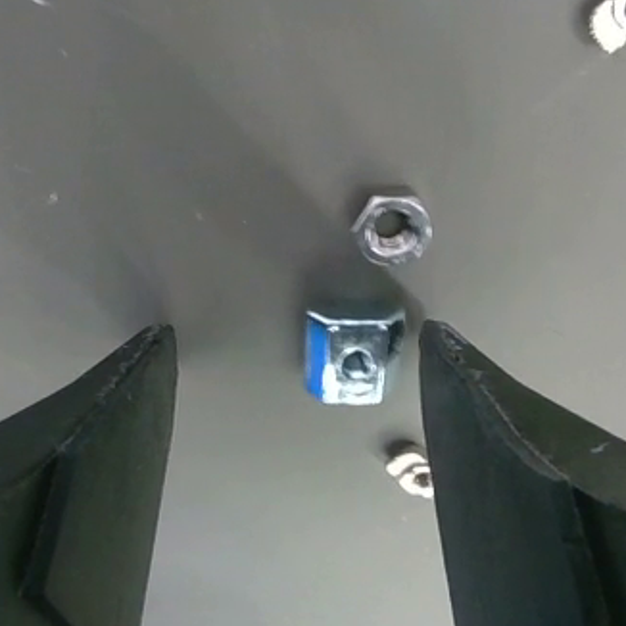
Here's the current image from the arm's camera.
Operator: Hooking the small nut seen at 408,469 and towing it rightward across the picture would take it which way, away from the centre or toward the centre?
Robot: away from the centre
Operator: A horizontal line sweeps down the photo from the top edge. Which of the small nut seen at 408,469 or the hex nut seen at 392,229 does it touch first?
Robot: the hex nut
